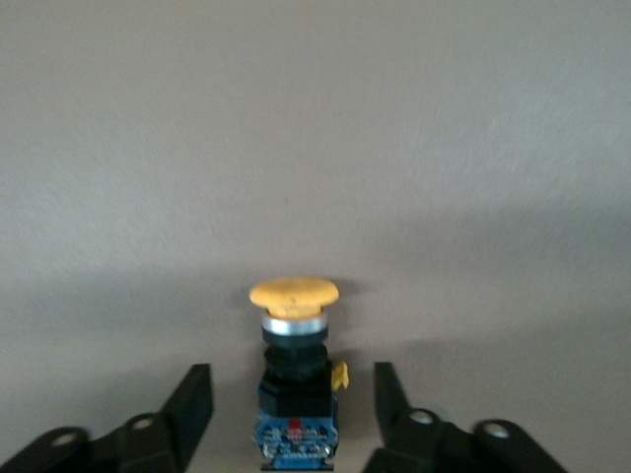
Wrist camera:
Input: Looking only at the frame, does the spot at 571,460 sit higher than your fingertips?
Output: no
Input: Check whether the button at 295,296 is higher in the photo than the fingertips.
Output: yes
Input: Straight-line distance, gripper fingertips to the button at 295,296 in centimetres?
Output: 3.7 cm
